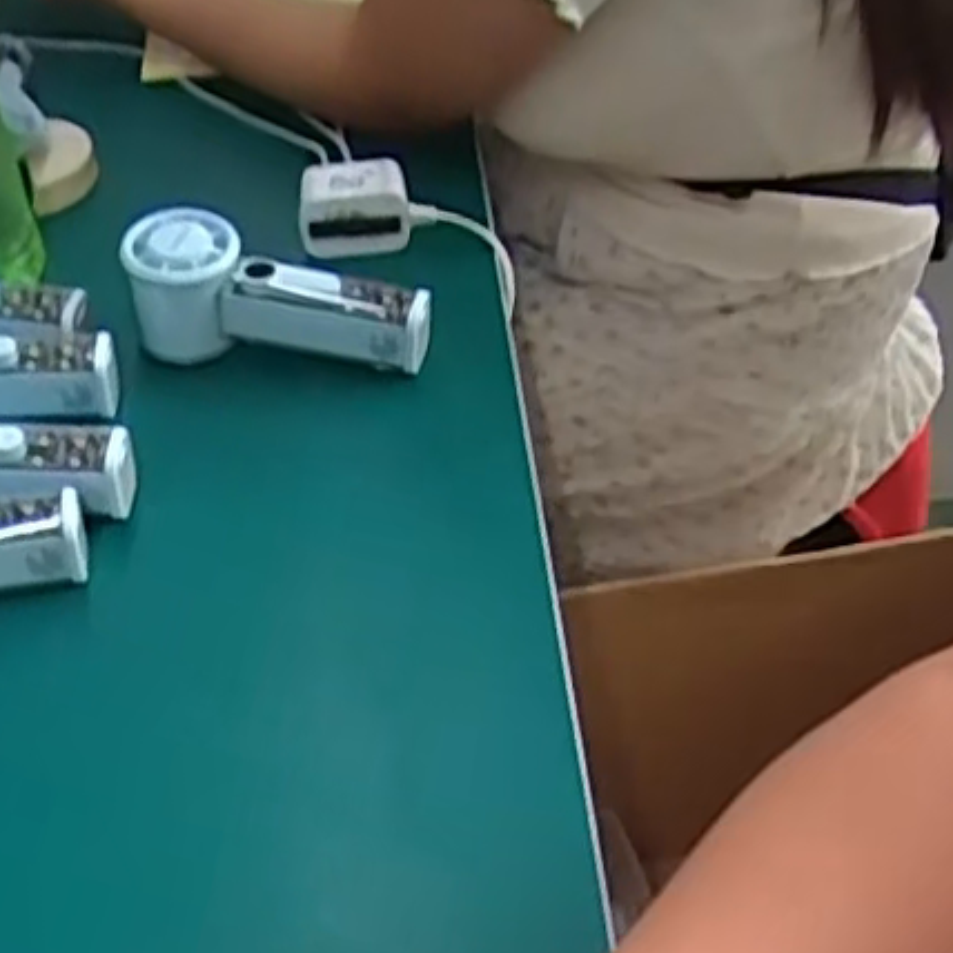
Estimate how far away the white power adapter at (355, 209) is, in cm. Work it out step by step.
Opposite edges: (299, 208), (410, 208)
Physical size ≈ 6.2 cm
Apparent size = 410 - 299 = 111 px
Focal length ≈ 1290 px
Distance from the camera = focal length × physical size / apparent size = 1290 × 6.2 / 111 = 72.1 cm
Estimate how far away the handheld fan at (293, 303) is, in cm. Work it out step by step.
Opposite edges: (128, 283), (430, 297)
Physical size ≈ 14.9 cm
Apparent size = √((430 - 128)² + (297 - 283)²) = 302 px
Distance from the camera = focal length × physical size / apparent size = 1290 × 14.9 / 302 = 63.6 cm
